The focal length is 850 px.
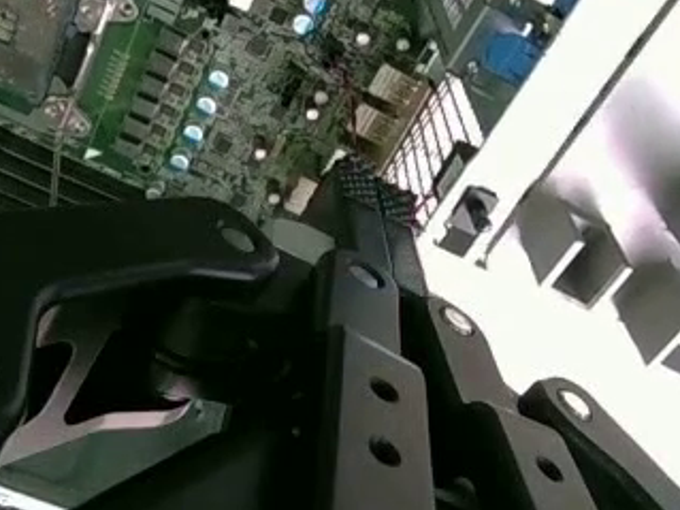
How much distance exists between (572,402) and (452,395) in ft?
0.073

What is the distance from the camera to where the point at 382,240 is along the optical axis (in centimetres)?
14.3

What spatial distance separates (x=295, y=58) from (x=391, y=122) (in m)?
0.047

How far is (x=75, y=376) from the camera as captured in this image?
97 mm

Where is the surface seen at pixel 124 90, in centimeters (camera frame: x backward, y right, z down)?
(-34.9, -9.0, -6.8)

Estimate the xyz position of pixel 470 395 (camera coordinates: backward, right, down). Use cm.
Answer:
(-10.9, 1.6, 1.8)

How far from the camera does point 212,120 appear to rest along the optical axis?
35.6cm

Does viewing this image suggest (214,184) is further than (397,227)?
Yes

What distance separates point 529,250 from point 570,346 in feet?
0.254

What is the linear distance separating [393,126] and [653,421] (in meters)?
0.248

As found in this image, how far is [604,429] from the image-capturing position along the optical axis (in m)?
0.115

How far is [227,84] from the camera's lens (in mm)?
349

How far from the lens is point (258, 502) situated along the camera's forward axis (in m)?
0.079

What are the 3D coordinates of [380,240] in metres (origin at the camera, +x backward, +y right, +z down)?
(-0.143, 0.007, -0.002)

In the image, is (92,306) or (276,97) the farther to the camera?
(276,97)

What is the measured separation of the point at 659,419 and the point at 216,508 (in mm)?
445

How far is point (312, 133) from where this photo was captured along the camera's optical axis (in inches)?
14.17

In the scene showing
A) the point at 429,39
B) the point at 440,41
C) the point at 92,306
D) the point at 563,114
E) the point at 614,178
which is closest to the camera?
the point at 92,306

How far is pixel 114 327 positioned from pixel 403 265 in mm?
54

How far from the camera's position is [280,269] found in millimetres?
122

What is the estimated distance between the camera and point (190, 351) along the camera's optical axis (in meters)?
0.107

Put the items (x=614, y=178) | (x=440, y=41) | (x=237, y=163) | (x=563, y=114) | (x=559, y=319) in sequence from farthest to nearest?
(x=559, y=319)
(x=614, y=178)
(x=237, y=163)
(x=440, y=41)
(x=563, y=114)

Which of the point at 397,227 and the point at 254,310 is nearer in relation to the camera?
the point at 254,310
